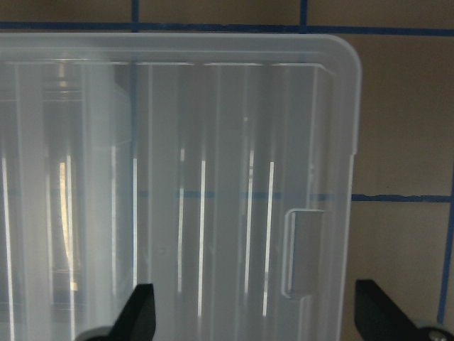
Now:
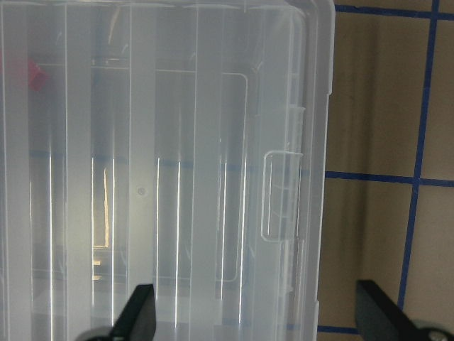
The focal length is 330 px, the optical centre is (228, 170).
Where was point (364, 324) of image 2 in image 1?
on the gripper
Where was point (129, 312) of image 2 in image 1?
on the gripper
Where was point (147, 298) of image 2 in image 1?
on the gripper
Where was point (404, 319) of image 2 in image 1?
on the gripper
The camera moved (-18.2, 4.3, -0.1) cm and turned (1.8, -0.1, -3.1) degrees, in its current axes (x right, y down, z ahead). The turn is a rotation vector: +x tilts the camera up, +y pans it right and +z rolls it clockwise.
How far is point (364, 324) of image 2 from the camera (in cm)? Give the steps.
Match in image 1: it moves with the camera, so can't triangulate
Depth ≈ 13.6 cm
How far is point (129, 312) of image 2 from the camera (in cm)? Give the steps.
Match in image 1: it moves with the camera, so can't triangulate
Depth ≈ 12.0 cm
